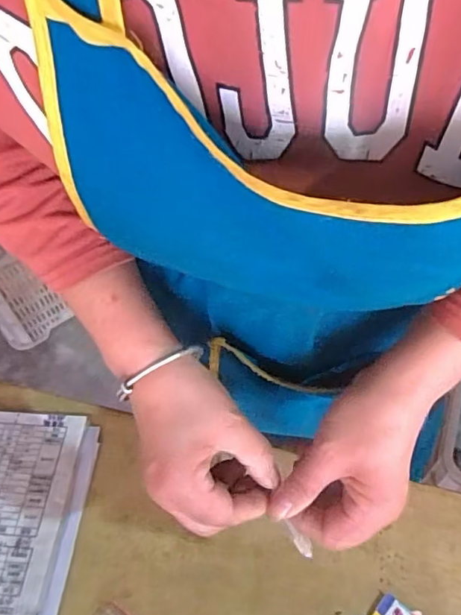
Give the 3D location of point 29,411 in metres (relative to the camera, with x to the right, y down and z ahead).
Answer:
(-0.213, 0.112, 0.567)

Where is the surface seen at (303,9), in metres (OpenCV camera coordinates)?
(0.021, -0.086, 0.156)

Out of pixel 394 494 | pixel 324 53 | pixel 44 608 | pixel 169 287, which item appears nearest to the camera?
pixel 324 53

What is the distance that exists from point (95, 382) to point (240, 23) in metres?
1.331

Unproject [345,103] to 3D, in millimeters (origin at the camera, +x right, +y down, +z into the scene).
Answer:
(40, -69, 182)

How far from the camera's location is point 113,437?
0.541m

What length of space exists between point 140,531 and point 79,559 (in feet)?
0.189

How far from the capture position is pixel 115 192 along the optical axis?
0.787 ft

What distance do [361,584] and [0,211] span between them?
416 millimetres

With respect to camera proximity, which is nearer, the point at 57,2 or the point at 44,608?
the point at 57,2

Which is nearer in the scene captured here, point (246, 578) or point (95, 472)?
point (246, 578)

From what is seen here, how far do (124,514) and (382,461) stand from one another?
282 mm

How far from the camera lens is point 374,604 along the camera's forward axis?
0.436 metres

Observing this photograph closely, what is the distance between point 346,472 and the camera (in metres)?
0.323

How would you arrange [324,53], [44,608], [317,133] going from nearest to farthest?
1. [324,53]
2. [317,133]
3. [44,608]

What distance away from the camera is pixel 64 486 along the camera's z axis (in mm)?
508

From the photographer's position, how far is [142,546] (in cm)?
47.6

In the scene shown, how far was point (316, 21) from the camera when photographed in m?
0.157

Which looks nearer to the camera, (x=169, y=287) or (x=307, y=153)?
(x=307, y=153)

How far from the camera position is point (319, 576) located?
0.455m

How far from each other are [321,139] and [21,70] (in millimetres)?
113

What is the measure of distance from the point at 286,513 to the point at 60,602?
247 mm

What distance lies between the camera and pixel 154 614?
1.445 feet
